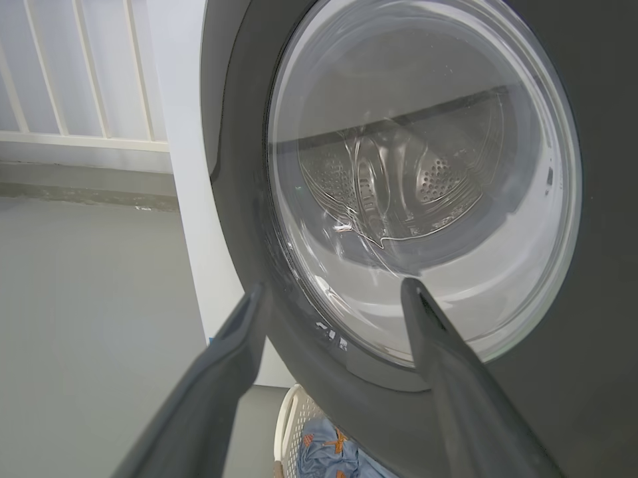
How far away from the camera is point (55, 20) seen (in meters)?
1.092

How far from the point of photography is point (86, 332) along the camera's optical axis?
753 millimetres

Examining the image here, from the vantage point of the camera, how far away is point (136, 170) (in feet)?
4.718

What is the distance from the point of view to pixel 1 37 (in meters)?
1.122

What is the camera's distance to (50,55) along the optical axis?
1.151 meters

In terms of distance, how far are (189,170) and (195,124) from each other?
6.1 centimetres

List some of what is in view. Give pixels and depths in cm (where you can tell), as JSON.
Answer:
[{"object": "white railing", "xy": [50, 81], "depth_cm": 119.6}, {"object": "perforated steel drum", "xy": [387, 180]}]

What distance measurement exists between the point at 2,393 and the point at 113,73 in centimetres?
103.6

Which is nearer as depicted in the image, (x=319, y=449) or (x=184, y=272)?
(x=319, y=449)

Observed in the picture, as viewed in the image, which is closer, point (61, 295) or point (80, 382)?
point (80, 382)

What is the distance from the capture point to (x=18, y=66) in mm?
1173

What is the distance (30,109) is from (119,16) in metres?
0.522

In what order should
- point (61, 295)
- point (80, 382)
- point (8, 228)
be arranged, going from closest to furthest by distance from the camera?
point (80, 382)
point (61, 295)
point (8, 228)

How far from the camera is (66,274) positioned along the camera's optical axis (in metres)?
0.934

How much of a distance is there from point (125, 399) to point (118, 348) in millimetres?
137

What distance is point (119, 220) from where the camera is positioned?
122.4 cm

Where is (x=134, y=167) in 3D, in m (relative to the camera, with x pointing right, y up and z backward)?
(-0.774, 0.300, -1.429)

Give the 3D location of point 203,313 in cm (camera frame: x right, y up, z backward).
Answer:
(-18.6, -12.0, -54.9)
